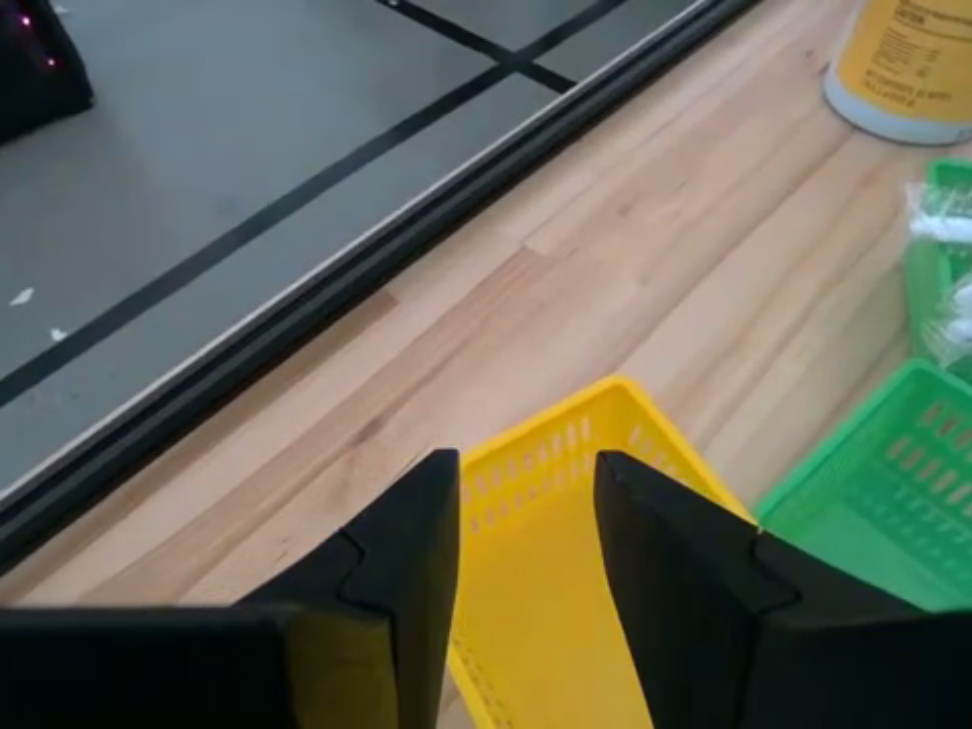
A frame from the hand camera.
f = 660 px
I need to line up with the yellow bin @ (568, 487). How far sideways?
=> My estimate is 31 millimetres right.
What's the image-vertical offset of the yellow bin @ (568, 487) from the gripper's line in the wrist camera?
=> 89 millimetres down.
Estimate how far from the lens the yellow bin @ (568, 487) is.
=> Approximately 285 millimetres.
